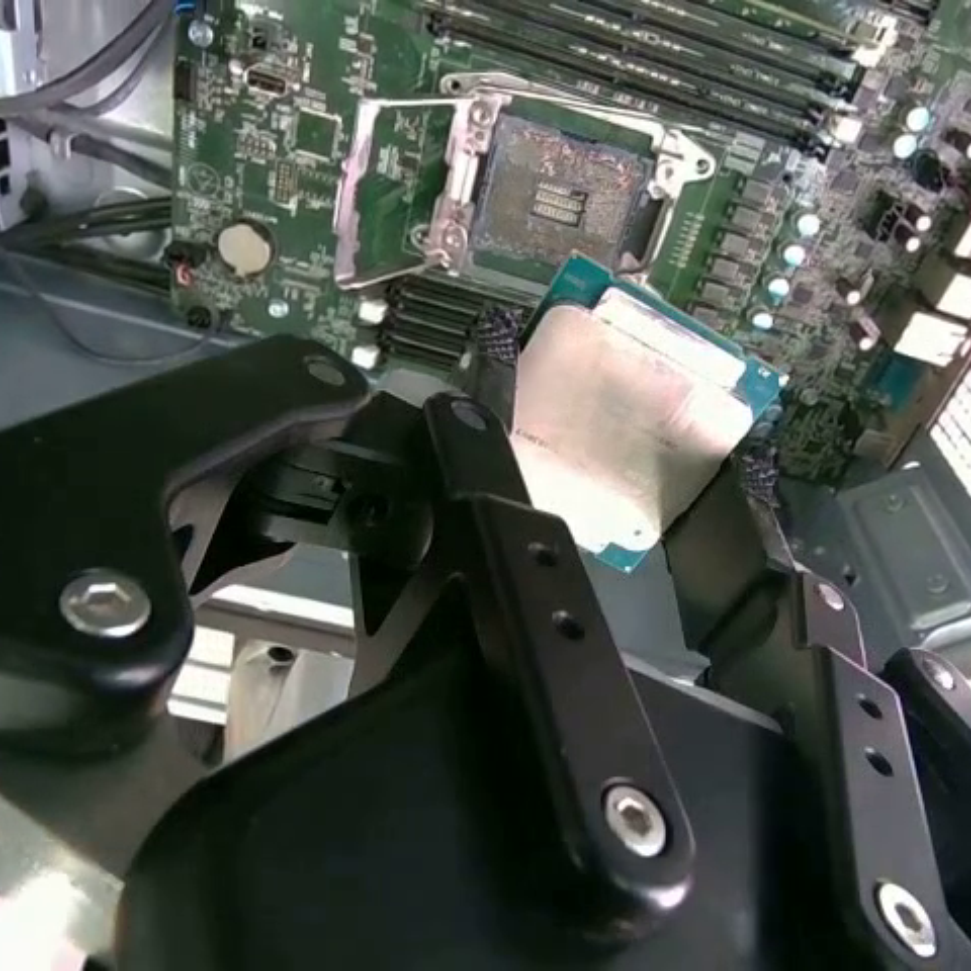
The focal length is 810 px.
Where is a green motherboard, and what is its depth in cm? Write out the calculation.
Position in the image: (397, 162)
Edge pixels: (177, 240), (935, 240)
Apparent size = 935 - 177 = 758 px
Physical size ~ 29.5 cm
Distance = focal length * physical size / apparent size = 810 * 29.5 / 758 = 31.5 cm
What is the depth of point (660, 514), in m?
0.151
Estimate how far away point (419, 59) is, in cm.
27.7
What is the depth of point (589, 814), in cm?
6.1
